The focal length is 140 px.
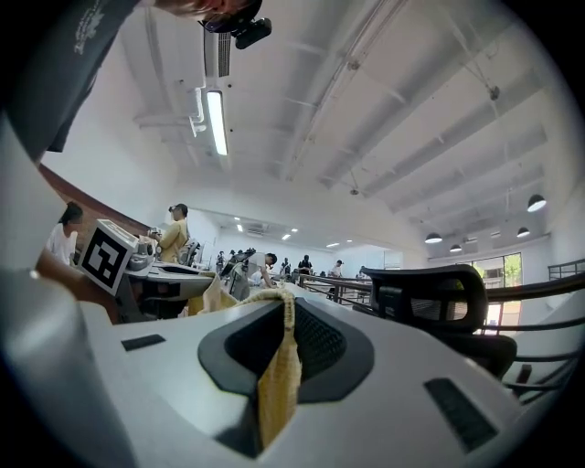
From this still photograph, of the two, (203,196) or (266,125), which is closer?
(266,125)

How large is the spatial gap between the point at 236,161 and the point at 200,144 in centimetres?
97.5

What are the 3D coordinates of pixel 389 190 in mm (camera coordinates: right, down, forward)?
(3120, -1314, 3785)

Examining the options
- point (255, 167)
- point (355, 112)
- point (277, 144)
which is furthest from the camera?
point (255, 167)

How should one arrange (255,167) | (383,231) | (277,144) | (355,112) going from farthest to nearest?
(383,231) > (255,167) > (277,144) > (355,112)

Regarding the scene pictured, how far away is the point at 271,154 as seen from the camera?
3.003m

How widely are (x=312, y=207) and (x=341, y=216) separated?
101.8cm

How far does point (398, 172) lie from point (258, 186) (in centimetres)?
387.8

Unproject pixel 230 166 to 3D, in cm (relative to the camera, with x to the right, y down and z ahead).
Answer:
(-162.8, -172.0, 329.1)

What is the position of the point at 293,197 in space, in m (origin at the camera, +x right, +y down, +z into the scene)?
(0.047, -0.977, 3.921)

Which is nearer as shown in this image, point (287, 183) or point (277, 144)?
point (277, 144)

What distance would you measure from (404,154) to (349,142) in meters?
1.396

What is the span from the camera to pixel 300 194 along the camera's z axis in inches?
156.06

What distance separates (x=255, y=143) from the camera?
2687 mm

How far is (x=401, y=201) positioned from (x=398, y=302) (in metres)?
5.549

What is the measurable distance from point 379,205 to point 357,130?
3255mm

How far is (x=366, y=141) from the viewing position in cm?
239.2

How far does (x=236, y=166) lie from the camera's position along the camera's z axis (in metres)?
3.454

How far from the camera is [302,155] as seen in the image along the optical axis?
277.3 cm

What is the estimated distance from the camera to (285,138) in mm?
2525

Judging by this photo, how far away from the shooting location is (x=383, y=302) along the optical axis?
0.258 meters

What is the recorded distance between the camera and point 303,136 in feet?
7.765
